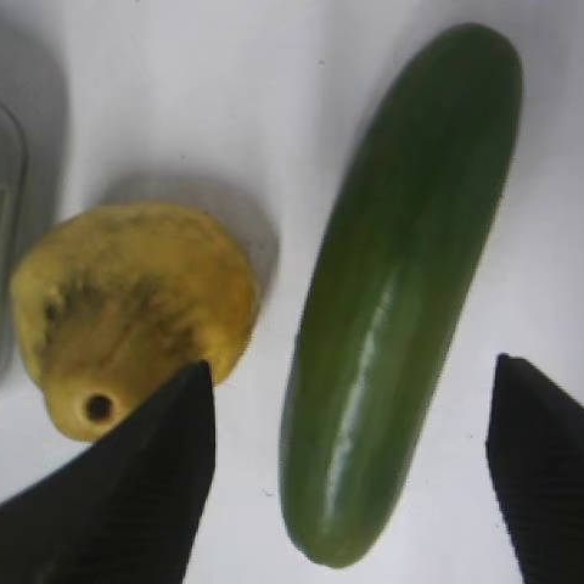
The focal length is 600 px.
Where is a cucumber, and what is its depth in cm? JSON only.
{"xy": [403, 280], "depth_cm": 17.4}
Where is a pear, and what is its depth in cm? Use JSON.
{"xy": [136, 310], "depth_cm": 16.1}
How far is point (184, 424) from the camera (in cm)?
9.8
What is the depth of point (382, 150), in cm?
17.3
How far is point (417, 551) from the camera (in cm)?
23.6
